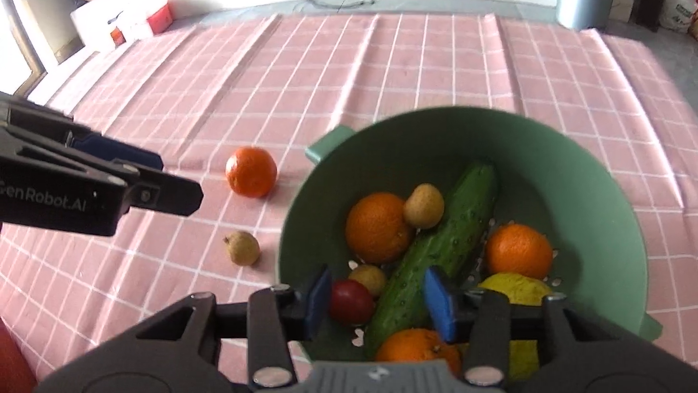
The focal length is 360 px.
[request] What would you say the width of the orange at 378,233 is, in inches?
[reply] 1.5 in.
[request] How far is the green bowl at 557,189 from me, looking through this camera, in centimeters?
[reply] 22.4 cm.
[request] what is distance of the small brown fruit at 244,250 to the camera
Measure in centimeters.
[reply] 24.4 cm.
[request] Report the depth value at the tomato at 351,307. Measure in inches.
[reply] 7.8 in.
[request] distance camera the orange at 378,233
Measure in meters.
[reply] 0.217 m.
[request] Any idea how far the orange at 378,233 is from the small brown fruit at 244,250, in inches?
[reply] 4.0 in.
